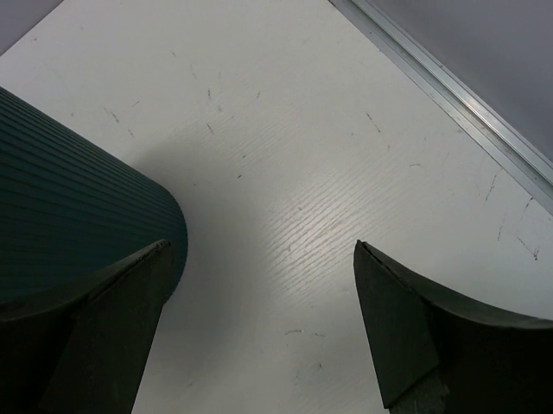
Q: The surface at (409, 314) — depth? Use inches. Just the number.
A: 3.5
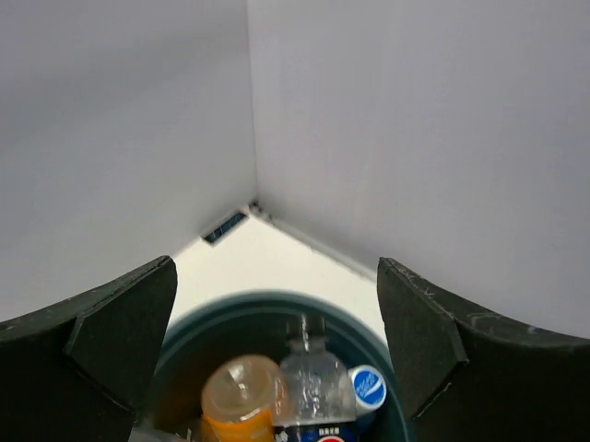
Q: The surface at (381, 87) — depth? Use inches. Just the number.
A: 19.5
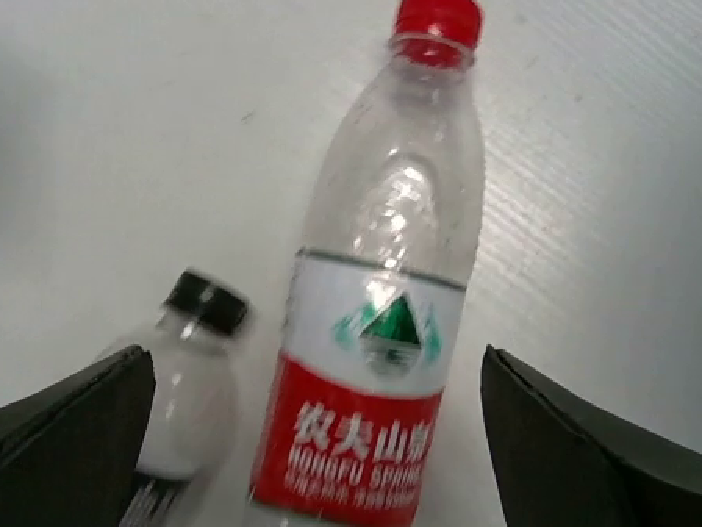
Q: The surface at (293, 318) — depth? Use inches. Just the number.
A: 8.3
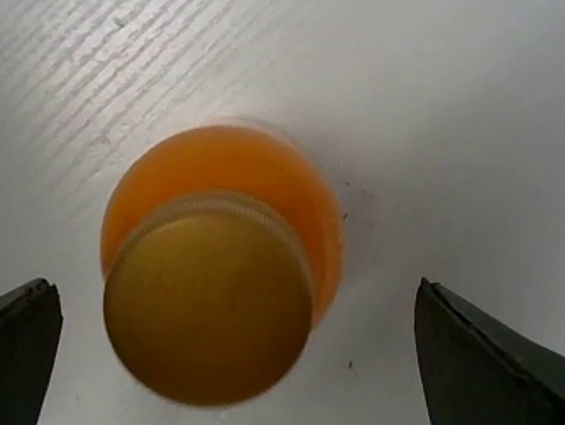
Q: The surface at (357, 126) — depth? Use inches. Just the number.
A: 9.1
